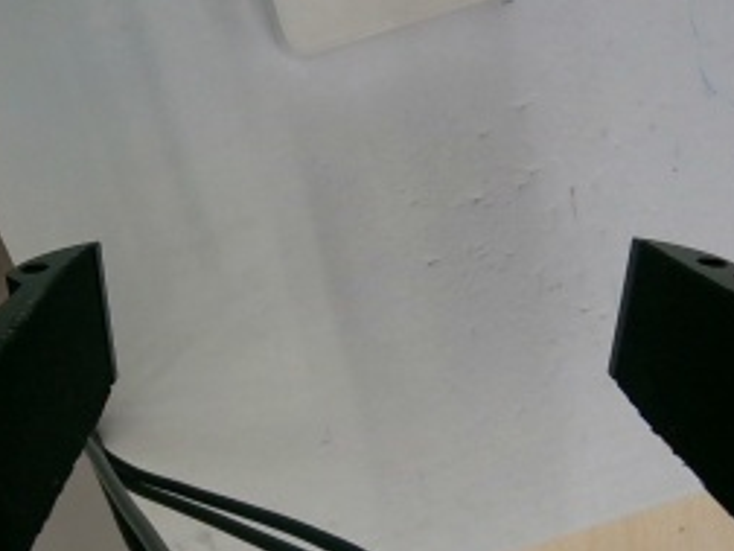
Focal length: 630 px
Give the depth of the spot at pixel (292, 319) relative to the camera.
Approximately 28.2 cm.

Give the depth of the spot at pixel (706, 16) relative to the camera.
Approximately 27.9 cm.

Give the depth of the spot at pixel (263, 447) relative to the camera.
Approximately 29.9 cm.

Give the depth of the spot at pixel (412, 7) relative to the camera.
Approximately 22.5 cm.

